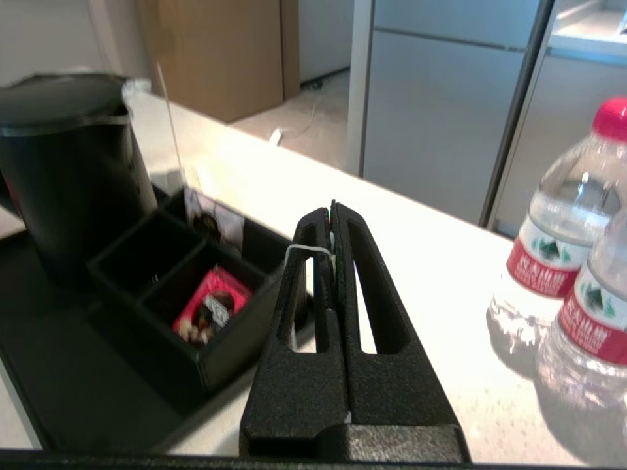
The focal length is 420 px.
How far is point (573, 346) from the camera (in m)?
0.293
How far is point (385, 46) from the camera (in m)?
1.572
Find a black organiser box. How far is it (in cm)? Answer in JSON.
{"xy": [147, 269], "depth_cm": 43.1}
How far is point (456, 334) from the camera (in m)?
0.379
